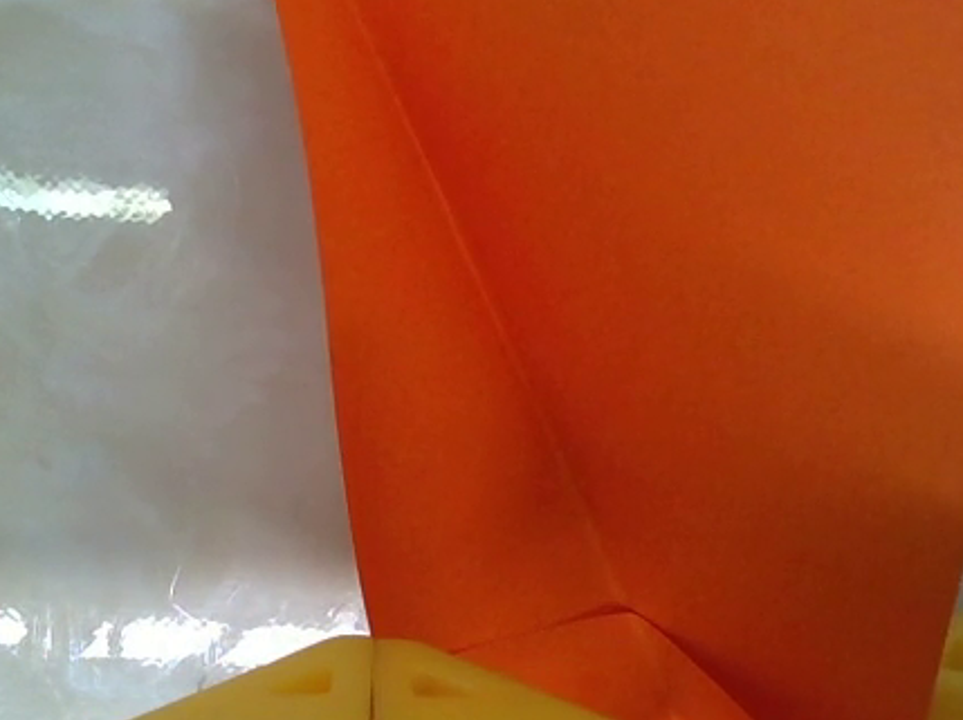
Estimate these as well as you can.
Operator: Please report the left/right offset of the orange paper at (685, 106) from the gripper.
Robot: Right 30 millimeters.
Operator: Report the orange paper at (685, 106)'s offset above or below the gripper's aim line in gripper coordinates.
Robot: Up 56 millimeters.
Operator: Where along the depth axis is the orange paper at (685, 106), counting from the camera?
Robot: 86 millimeters.
